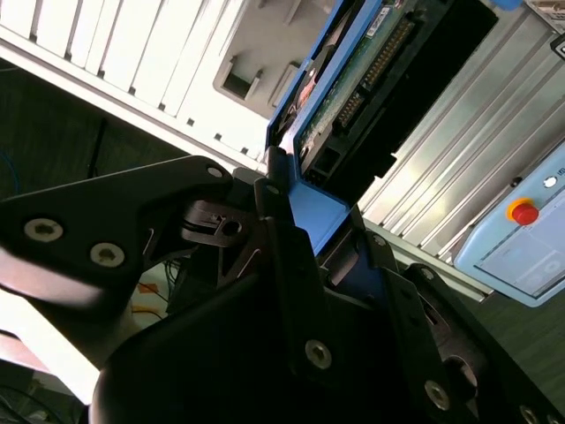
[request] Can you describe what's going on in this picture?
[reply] A black robotic gripper is beside a blue-edged casing with exposed electronics, above a ribbed metal work surface.
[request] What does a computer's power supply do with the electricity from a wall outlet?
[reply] Converts AC to low-voltage DC.
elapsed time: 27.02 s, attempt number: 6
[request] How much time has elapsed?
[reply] 27.02 s
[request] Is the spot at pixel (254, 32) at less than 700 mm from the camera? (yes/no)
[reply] yes
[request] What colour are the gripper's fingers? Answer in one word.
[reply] Black
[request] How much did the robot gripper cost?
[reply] The photo can't tell me that.
